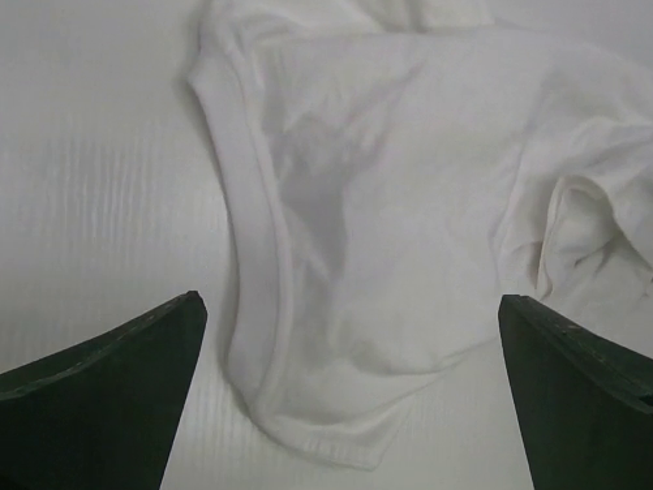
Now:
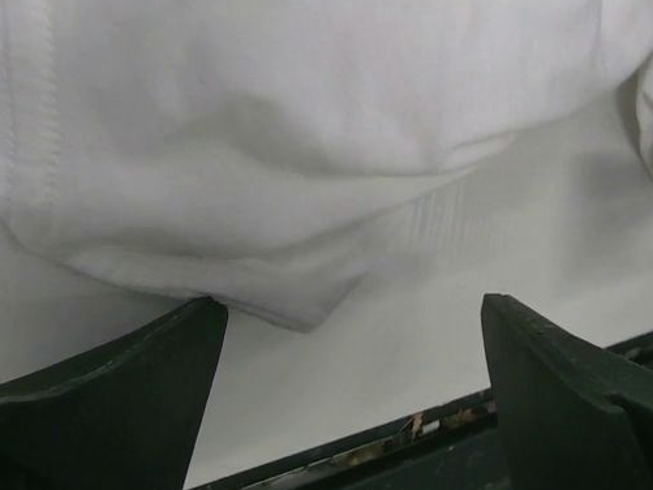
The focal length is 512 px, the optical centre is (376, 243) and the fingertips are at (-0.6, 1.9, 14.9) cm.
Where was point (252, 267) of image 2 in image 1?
[339, 431]
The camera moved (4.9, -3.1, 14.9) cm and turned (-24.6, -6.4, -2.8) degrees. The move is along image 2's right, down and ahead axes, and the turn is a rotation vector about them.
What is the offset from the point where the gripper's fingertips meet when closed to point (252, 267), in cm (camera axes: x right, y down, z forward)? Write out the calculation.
In image 1: (339, 431)
Lens distortion: small
Corrected for the turn = (339, 431) rotated by (24.6, 6.4, 2.8) degrees = (394, 202)
Disparity in x = 394 - 252 = 142 px
Pixels from centre = 394 - 376 = 18 px
Depth = (focal length · move right - pixels from centre · move ahead) / disparity = (512 · 4.9 - 18 · 14.9) / 142 = (2508.8 - 268.2) / 142 = 2240.6 / 142 = 15.8 cm
Right of the camera = (x - centre x) · depth / focal length = (252 - 376) · 15.8 / 512 = -3.8 cm
Down from the camera = (y - centre y) · depth / focal length = (267 - 243) · 15.8 / 512 = 0.7 cm
Offset = (right, down, depth) - fingertips = (-3.8, 0.7, 15.8) - (-0.6, 1.9, 14.9) = (-3.2, -1.2, 0.9) cm
Is that point where the fingertips would close? maybe
